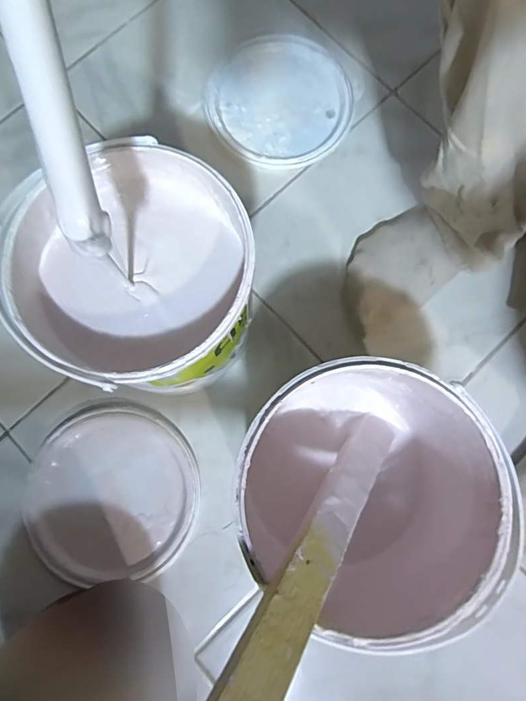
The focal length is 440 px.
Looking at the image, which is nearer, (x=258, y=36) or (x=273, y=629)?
(x=273, y=629)

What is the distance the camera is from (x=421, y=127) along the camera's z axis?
1.759 feet

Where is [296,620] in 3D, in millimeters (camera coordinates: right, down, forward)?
(18, 152, 250)

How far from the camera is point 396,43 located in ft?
1.785

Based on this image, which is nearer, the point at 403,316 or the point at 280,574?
the point at 280,574

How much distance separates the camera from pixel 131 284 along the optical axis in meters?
0.357

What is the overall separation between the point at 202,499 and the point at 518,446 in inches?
13.33

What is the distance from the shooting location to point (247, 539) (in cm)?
28.3

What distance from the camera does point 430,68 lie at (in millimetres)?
541

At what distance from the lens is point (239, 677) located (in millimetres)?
212

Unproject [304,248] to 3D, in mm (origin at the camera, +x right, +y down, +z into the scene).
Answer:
(48, -117, 509)

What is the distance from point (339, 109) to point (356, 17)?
13.1 cm

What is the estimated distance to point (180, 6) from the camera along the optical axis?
1.867ft

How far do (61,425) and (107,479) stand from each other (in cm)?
7.7

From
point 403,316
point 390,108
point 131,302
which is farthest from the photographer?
point 390,108

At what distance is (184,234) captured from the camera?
0.362 metres

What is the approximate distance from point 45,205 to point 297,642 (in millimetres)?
344

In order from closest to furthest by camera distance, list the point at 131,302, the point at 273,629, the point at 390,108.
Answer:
the point at 273,629, the point at 131,302, the point at 390,108

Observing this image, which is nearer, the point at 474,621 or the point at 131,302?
the point at 474,621

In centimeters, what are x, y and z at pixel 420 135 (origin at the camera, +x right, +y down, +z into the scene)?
(19.0, -25.9, 53.4)

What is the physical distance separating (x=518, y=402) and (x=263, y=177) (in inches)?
15.19

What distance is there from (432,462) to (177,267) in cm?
28.2

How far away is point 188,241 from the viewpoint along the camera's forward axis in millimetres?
361
